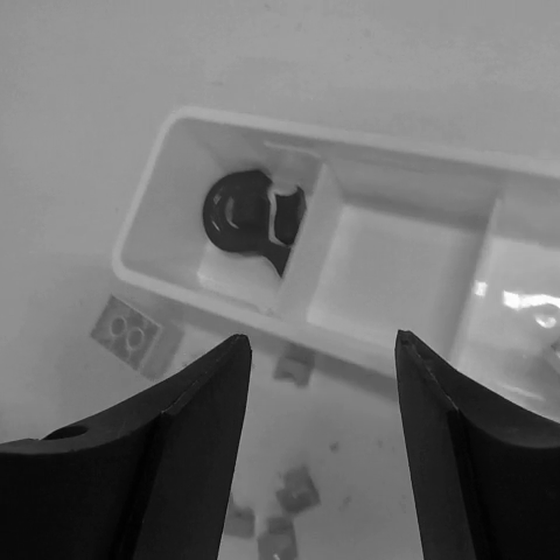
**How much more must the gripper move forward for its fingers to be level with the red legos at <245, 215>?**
0.119 m

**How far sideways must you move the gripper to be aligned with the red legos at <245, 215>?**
Left 0.047 m

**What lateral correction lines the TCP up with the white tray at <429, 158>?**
Right 0.045 m

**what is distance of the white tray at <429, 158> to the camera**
0.196 m

